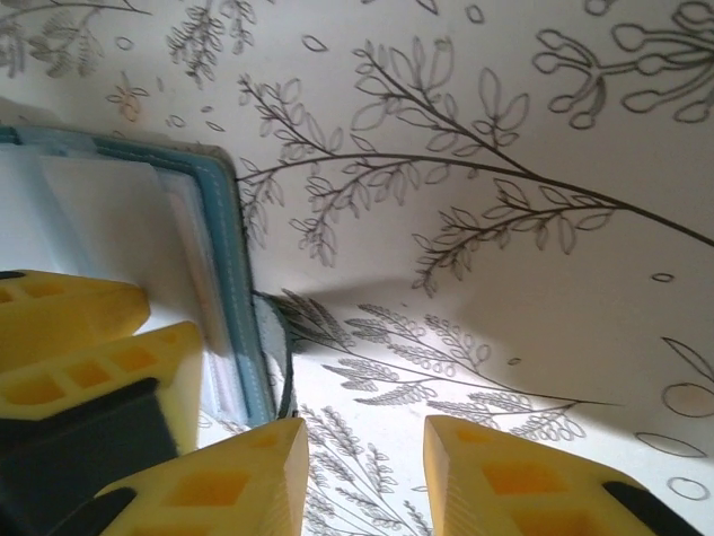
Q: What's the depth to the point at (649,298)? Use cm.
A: Around 7.5 centimetres
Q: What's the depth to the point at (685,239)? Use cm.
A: Around 6.8 centimetres
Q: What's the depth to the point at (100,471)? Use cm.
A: Around 9.7 centimetres
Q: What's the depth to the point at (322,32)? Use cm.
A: Around 8.5 centimetres
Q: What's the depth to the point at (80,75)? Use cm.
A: Around 13.0 centimetres
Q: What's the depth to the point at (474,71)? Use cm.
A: Around 7.4 centimetres
